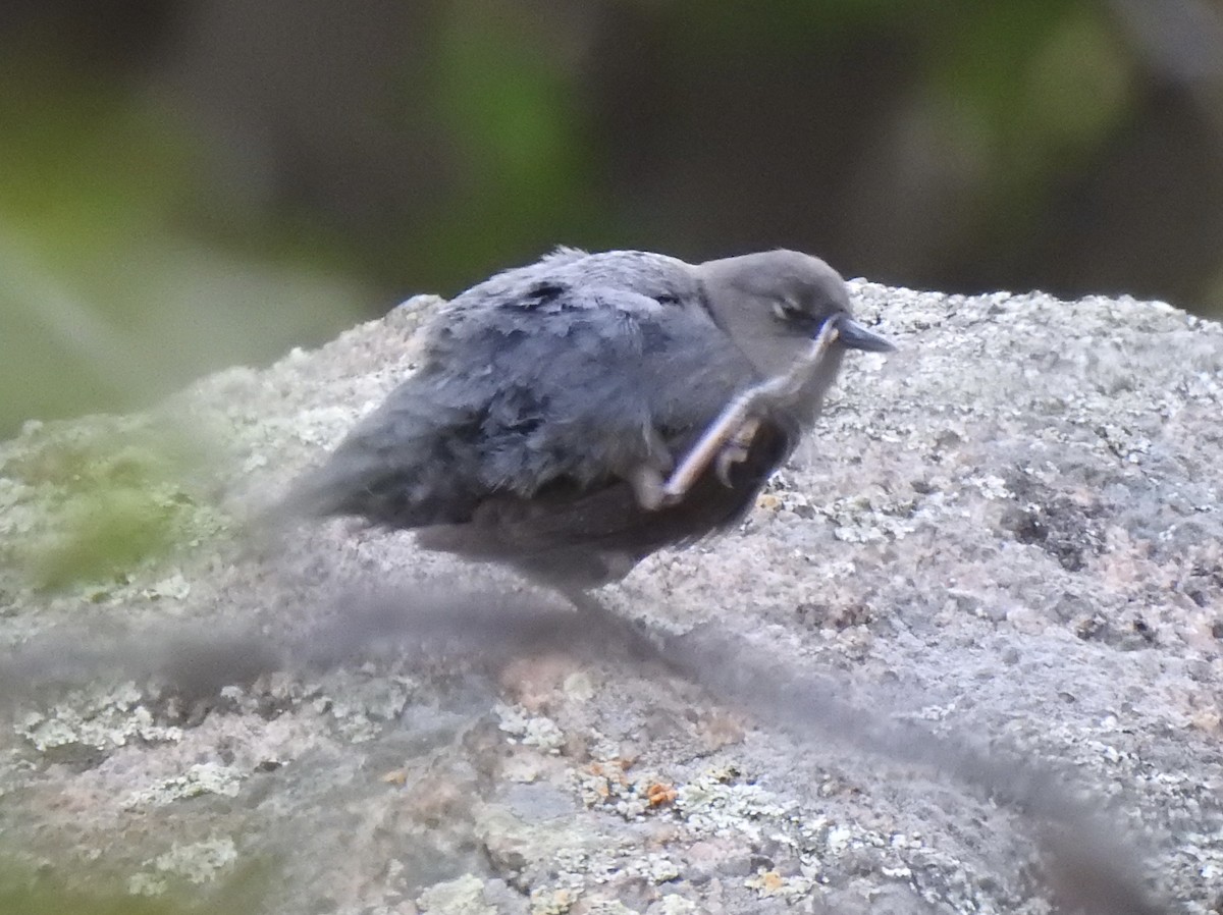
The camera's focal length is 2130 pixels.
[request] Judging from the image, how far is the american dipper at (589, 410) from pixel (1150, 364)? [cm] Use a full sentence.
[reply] The distance separating the american dipper at (589, 410) and pixel (1150, 364) is roughly 21.6 cm.
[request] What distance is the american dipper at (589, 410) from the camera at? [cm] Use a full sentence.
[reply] The american dipper at (589, 410) appears at a camera distance of 47.5 cm.
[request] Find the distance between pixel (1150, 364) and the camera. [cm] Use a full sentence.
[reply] Pixel (1150, 364) is at a depth of 61.8 cm.
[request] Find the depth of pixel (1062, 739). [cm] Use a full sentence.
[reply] Pixel (1062, 739) appears at a camera distance of 46.5 cm.
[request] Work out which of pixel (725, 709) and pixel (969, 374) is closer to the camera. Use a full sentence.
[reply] Out of pixel (725, 709) and pixel (969, 374), closest to the camera is pixel (725, 709).
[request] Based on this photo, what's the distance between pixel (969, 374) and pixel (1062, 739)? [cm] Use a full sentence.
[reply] The direct distance between pixel (969, 374) and pixel (1062, 739) works out to 17.3 cm.
